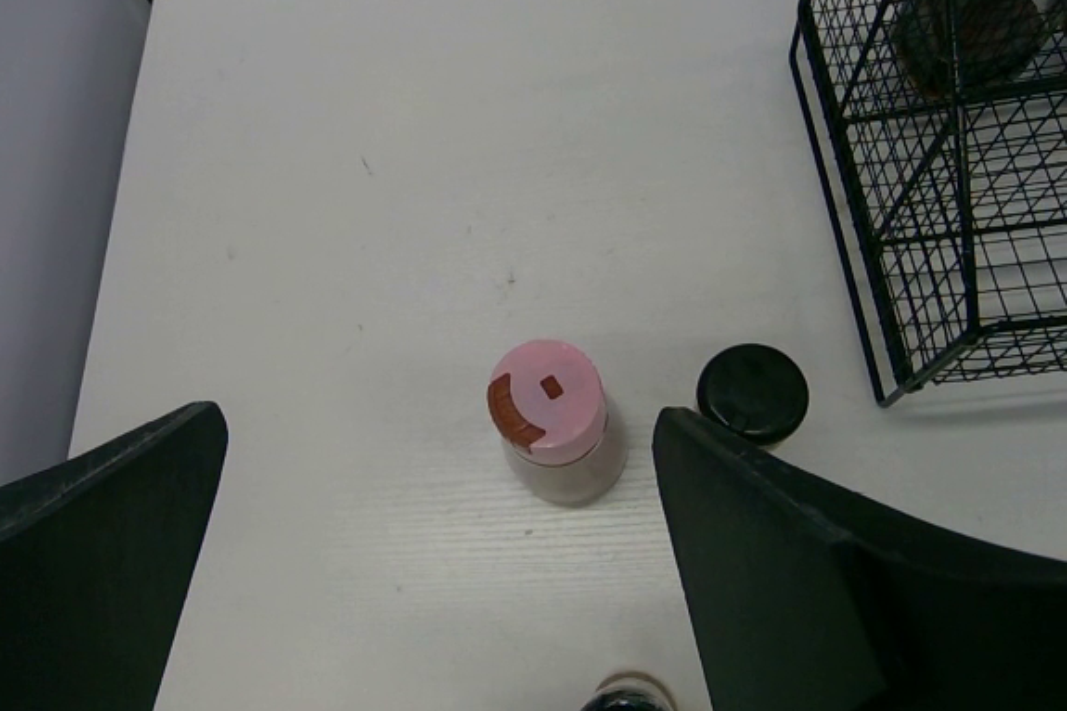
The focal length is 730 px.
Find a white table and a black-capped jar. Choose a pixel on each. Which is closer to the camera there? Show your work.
White table: pixel (344, 214), depth ≈ 47.2 cm
Black-capped jar: pixel (752, 390), depth ≈ 27.6 cm
Compare the depths: 27.6 < 47.2
Answer: black-capped jar
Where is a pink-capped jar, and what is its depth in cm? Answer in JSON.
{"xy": [548, 418], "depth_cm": 28.8}
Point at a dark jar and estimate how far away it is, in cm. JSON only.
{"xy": [975, 32], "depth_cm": 34.5}
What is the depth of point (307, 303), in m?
0.455
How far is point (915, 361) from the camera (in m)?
0.362
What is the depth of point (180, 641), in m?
0.399
